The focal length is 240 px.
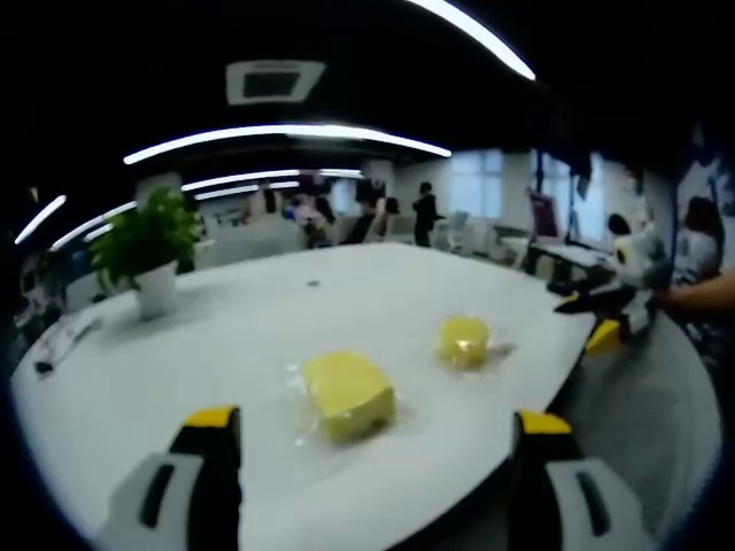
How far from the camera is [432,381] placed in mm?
277

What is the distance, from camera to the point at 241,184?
4574 millimetres

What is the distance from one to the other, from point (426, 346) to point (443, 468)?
0.206 m

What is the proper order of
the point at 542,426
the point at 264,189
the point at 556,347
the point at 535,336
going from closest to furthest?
the point at 542,426
the point at 556,347
the point at 535,336
the point at 264,189

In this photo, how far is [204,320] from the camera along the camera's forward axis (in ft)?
1.356

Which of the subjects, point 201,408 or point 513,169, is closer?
point 201,408

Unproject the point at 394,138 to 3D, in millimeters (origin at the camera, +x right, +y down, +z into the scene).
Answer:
(331, -3249, 4090)

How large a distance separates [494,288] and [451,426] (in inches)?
19.49

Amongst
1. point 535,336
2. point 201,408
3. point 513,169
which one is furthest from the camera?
point 513,169

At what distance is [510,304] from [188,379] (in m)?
0.639

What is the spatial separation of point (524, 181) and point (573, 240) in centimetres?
319.4

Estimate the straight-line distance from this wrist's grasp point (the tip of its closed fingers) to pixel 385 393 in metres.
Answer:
0.094

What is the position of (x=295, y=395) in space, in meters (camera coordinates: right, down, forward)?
(-0.095, 0.112, 0.250)

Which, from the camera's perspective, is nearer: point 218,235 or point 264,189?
point 218,235

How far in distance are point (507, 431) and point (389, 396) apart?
5.09 inches

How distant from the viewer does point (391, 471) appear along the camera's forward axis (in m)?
0.165

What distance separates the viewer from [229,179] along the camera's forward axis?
4.366 m

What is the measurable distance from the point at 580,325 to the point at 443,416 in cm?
41.6

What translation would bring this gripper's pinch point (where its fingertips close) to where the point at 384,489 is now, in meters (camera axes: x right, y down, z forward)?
(0.007, 0.102, 0.023)

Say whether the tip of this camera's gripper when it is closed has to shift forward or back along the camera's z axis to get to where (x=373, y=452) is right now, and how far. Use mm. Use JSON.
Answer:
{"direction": "forward", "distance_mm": 60}

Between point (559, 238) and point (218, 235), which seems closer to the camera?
point (559, 238)

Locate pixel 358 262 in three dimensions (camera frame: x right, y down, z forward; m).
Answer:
(-0.071, -0.133, 0.880)

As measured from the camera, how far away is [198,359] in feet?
0.957

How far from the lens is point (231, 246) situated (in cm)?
104.0

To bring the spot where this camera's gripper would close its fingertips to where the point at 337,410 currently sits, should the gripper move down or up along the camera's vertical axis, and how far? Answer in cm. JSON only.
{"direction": "down", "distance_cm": 4.5}

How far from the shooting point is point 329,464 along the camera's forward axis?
0.169 meters

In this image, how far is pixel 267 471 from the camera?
0.153m
